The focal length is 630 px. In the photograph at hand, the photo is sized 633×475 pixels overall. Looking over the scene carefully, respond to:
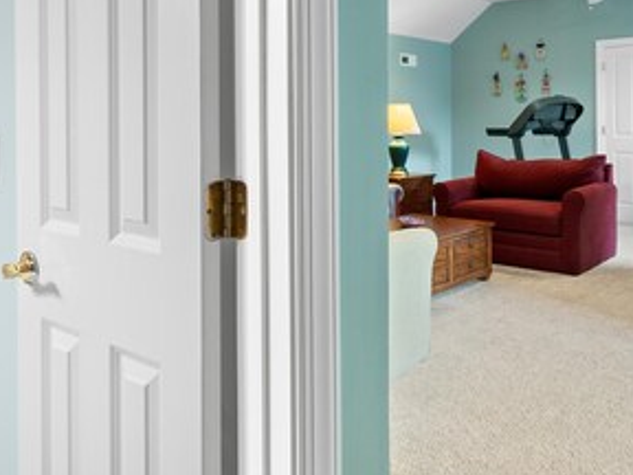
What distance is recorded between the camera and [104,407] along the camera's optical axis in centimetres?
120

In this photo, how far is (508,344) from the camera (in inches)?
131

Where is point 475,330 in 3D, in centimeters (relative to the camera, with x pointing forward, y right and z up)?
(354, 89, -50)

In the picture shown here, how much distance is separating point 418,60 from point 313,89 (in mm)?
7475

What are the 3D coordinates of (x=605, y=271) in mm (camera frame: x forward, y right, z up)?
(4768, 2223, -249)

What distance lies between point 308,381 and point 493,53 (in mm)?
7910

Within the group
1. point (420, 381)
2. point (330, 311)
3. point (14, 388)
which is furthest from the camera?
point (420, 381)

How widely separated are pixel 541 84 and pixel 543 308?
4.58 m

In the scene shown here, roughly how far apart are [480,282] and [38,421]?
3.61 m

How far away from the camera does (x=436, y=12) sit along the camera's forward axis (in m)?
7.44

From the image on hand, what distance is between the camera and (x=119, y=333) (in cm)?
114

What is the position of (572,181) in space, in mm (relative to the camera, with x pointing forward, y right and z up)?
(4980, 2089, 463)

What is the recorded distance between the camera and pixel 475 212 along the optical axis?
5074 millimetres

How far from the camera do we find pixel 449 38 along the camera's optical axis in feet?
27.1

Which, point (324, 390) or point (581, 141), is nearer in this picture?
point (324, 390)

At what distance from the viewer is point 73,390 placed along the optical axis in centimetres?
128

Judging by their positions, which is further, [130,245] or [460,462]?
[460,462]

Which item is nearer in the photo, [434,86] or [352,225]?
[352,225]

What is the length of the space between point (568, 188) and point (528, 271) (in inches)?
31.4

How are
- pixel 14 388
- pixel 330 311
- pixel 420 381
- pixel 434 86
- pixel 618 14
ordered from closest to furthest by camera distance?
pixel 330 311 → pixel 14 388 → pixel 420 381 → pixel 618 14 → pixel 434 86

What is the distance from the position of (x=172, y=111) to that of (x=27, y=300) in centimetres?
65

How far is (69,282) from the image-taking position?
1.25m

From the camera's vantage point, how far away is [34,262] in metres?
1.34
